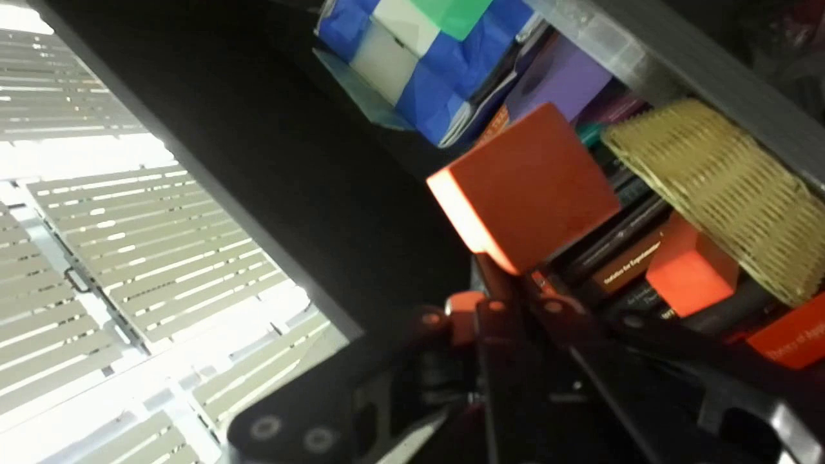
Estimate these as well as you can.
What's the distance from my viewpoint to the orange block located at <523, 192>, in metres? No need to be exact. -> It's 0.15 m away.
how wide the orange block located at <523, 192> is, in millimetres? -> About 49 mm across.
